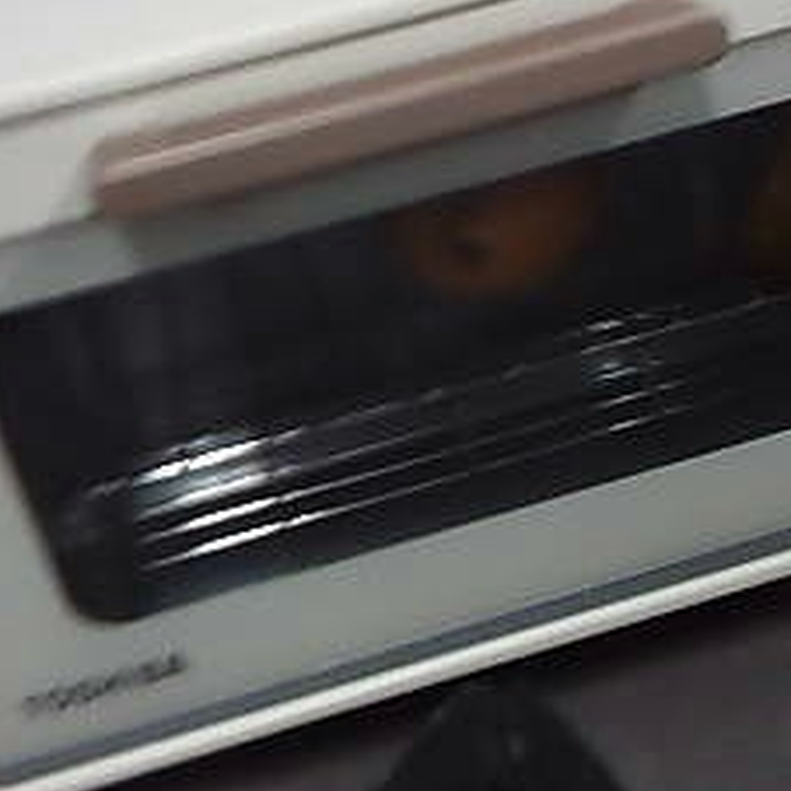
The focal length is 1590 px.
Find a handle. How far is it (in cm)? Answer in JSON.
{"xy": [264, 145], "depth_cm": 32.3}
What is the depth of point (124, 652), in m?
0.41
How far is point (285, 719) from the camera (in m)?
0.42
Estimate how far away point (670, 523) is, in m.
0.43
